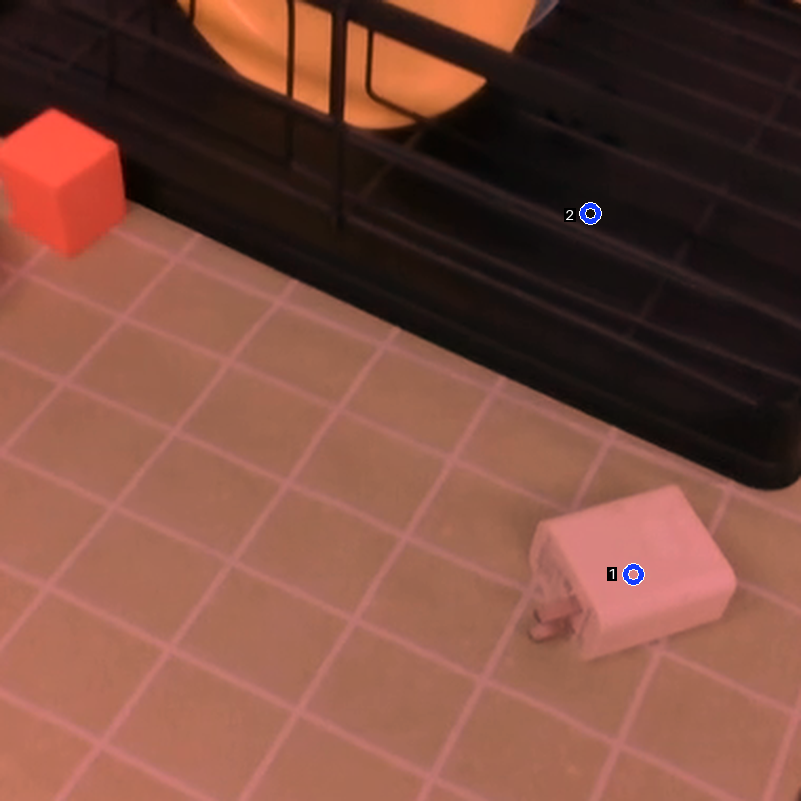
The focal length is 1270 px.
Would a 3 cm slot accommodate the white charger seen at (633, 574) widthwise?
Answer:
no
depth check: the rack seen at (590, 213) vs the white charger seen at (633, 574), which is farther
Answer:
the rack
